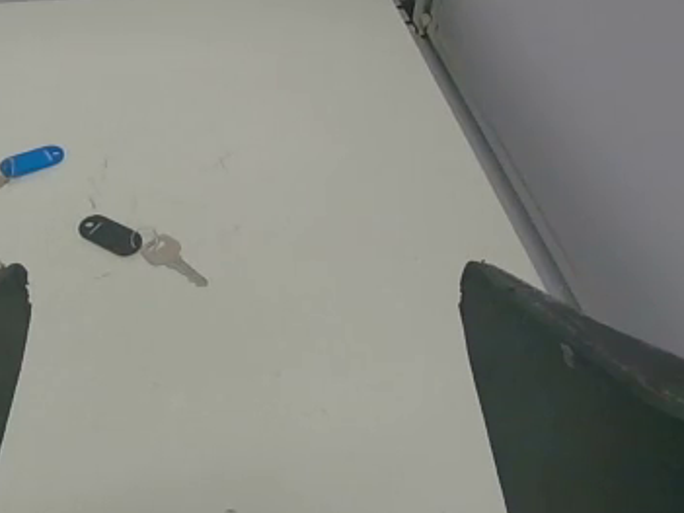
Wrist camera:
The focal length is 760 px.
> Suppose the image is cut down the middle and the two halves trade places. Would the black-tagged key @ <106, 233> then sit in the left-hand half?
No.
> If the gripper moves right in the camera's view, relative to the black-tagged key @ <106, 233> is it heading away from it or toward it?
Away from it.
